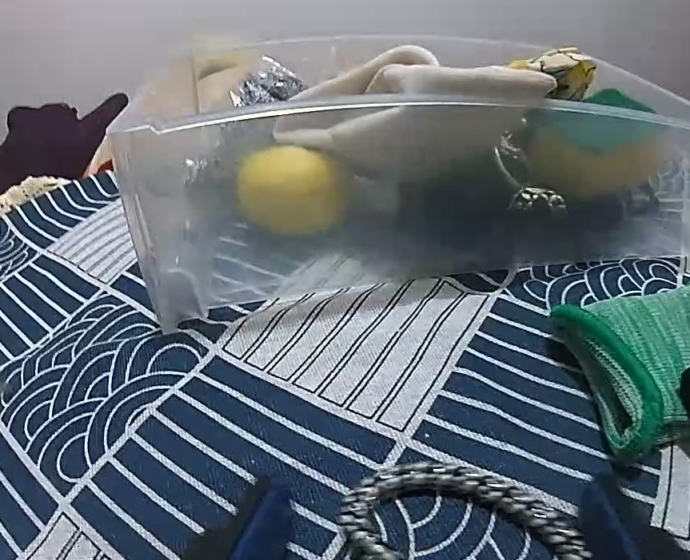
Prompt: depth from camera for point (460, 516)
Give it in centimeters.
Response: 11.0 centimeters

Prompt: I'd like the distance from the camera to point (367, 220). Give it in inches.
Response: 6.6 inches

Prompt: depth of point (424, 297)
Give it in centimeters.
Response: 18.0 centimeters

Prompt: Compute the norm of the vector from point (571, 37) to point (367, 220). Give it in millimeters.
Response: 1779 millimeters

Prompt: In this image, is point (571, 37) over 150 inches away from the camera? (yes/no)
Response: no

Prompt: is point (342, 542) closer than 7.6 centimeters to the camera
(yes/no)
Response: no

